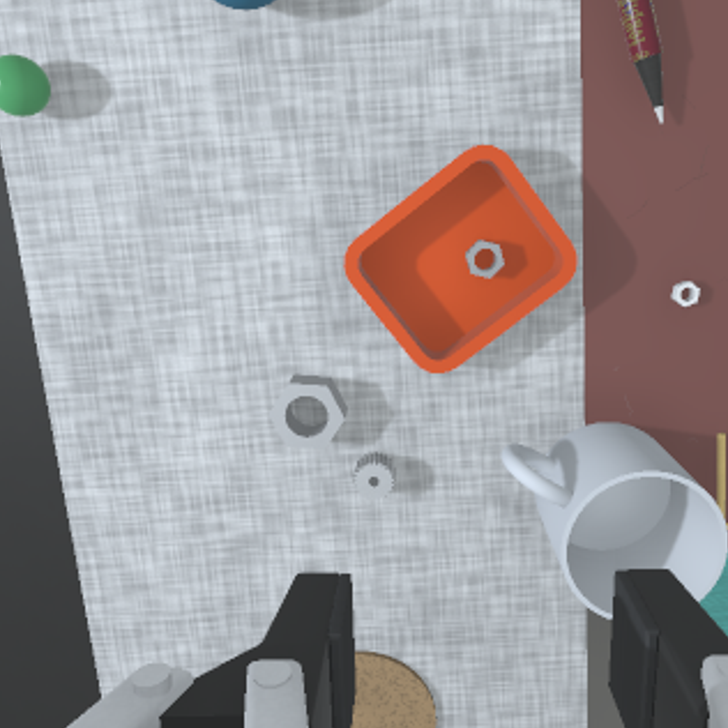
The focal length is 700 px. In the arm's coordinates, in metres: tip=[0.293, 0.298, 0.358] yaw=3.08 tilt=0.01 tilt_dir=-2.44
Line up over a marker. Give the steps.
Marker: pixel (637, 12)
Going straight down, the gripper lands at: (430, 319)
Gap right in the image ≈ 0.108 m
Gap up in the image ≈ 0.162 m
Image right, in the arm's axes = (cos(yaw), sin(yaw)) = (cos(3.08), sin(3.08)) = (-0.998, 0.062)
Image up, in the arm's axes = (-sin(yaw), cos(yaw)) = (-0.062, -0.998)
Move = gap right · image right + gap up · image up = 0.108 · (-0.998, 0.062) + 0.162 · (-0.062, -0.998) = (-0.118, -0.155) m
Target = tip + move = (0.293, 0.298) + (-0.118, -0.155) = (0.175, 0.143) m
Length of the move = √((-0.118)² + (-0.155)²) = 0.195 m
Lined up already (within 0.02 m)? 0.195 ≥ 0.02, so no
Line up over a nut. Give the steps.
Nut: pixel (489, 270)
Going straight down, the gripper lands at: (430, 319)
Gap right in the image ≈ 0.033 m
Gap up in the image ≈ 0.030 m
Image right, in the arm's axes = (cos(yaw), sin(yaw)) = (cos(3.08), sin(3.08)) = (-0.998, 0.062)
Image up, in the arm's axes = (-sin(yaw), cos(yaw)) = (-0.062, -0.998)
Move = gap right · image right + gap up · image up = 0.033 · (-0.998, 0.062) + 0.030 · (-0.062, -0.998) = (-0.035, -0.028) m
Target = tip + move = (0.293, 0.298) + (-0.035, -0.028) = (0.258, 0.270) m
Length of the move = √((-0.035)² + (-0.028)²) = 0.045 m
Lined up already (within 0.02 m)? 0.045 ≥ 0.02, so no
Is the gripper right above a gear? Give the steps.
Gear: pixel (374, 475)
Going straight down, the gripper lands at: (430, 319)
Gap right in the image ≈ -0.035 m
Gap up in the image ≈ -0.090 m
Image right, in the arm's axes = (cos(yaw), sin(yaw)) = (cos(3.08), sin(3.08)) = (-0.998, 0.062)
Image up, in the arm's axes = (-sin(yaw), cos(yaw)) = (-0.062, -0.998)
Move = gap right · image right + gap up · image up = -0.035 · (-0.998, 0.062) + (-0.090) · (-0.062, -0.998) = (0.041, 0.088) m
Target = tip + move = (0.293, 0.298) + (0.041, 0.088) = (0.334, 0.386) m
Length of the move = √(0.041² + 0.088²) = 0.097 m
Lined up (within 0.02 m)? 0.097 ≥ 0.02, so no
